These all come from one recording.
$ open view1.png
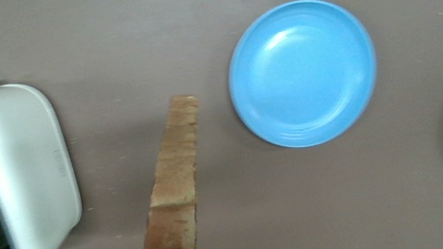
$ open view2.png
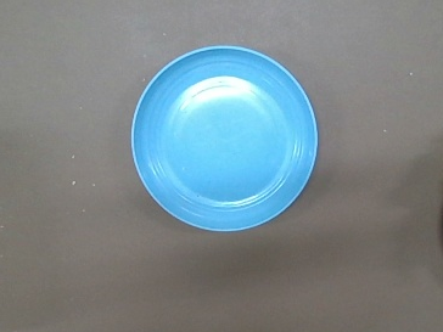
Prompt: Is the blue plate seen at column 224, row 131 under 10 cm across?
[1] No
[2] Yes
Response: [1] No

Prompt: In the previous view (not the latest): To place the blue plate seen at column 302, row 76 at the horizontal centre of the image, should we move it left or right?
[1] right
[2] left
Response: [2] left

